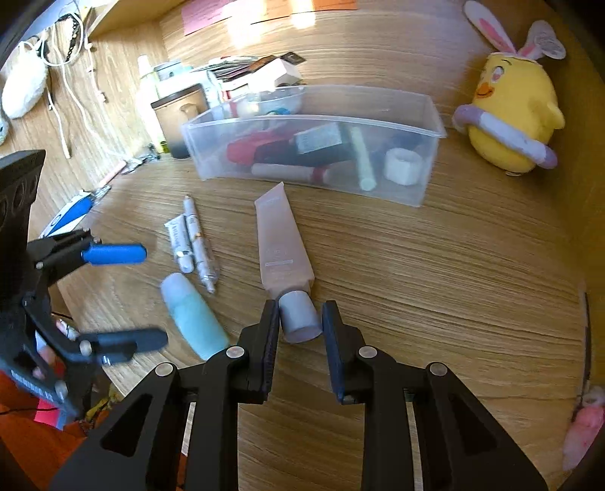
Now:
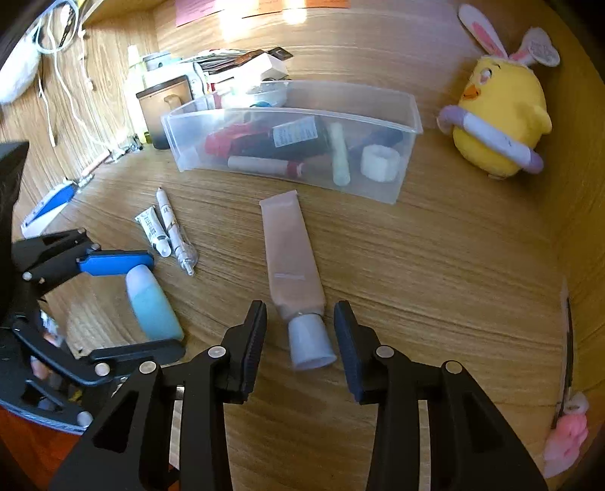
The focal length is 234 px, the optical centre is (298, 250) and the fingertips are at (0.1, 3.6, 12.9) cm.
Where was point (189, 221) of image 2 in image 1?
[216, 230]
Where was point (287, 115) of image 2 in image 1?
[307, 121]
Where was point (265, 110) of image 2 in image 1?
[284, 117]
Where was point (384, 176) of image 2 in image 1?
[408, 180]
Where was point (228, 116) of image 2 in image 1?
[247, 123]
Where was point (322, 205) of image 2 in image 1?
[351, 211]
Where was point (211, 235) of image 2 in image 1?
[241, 244]
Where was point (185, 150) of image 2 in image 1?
[206, 159]
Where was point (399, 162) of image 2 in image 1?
[422, 165]
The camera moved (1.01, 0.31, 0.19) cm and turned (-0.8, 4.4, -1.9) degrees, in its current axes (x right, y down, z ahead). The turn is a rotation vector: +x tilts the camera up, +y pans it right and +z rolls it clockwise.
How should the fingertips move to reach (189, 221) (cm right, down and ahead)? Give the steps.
Same point in image 1: (216, 230)
Lens distortion: small
Corrected for the turn = (216, 230) rotated by (0.8, -4.4, 1.9) degrees = (196, 223)
Shift in x = 196 - 189 = 7 px, too small to triangulate
Estimated depth ≈ 19.0 cm
Right of the camera ≈ -9.7 cm
Down from the camera ≈ -2.6 cm
Offset = (right, down, depth) - fingertips = (-9.7, -2.6, 19.0) - (0.1, 3.6, 12.9) = (-9.8, -6.2, 6.1) cm
Between the fingers? no
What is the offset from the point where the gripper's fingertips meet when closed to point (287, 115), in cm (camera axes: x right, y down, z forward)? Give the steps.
Same point in image 1: (307, 121)
Lens distortion: too large to triangulate
Estimated depth ≈ 15.9 cm
Right of the camera ≈ -0.8 cm
Down from the camera ≈ -10.4 cm
Offset = (right, down, depth) - fingertips = (-0.8, -10.4, 15.9) - (0.1, 3.6, 12.9) = (-0.9, -14.0, 3.0) cm
Between the fingers? no
